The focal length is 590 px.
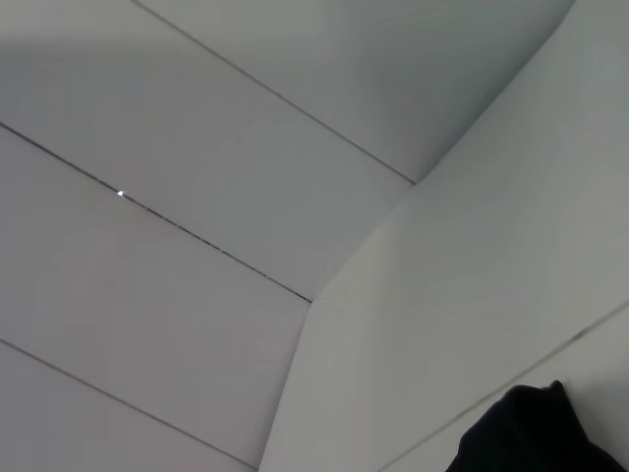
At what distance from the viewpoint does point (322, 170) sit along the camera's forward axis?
108.6 centimetres

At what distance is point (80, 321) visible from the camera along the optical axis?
1037 millimetres

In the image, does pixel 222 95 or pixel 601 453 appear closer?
pixel 601 453

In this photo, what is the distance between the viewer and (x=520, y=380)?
495 mm

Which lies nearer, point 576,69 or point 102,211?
point 576,69

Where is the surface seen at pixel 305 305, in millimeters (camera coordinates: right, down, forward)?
(-33, 146, 1284)

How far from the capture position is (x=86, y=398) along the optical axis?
0.992 metres

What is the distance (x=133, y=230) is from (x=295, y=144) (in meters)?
0.366

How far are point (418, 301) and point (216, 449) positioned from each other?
49.6cm

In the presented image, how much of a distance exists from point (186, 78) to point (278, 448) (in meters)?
0.642

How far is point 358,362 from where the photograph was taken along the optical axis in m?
0.866

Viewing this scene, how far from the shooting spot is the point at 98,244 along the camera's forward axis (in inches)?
43.82

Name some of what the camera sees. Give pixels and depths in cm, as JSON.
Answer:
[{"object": "shirt", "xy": [531, 433], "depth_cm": 39.2}]

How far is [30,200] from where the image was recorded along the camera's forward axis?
1090mm

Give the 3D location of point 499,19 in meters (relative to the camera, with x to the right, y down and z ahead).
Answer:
(0.267, -0.326, 0.896)

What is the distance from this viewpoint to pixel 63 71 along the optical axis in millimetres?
1037

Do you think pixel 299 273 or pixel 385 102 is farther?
pixel 299 273

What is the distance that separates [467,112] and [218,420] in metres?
0.686
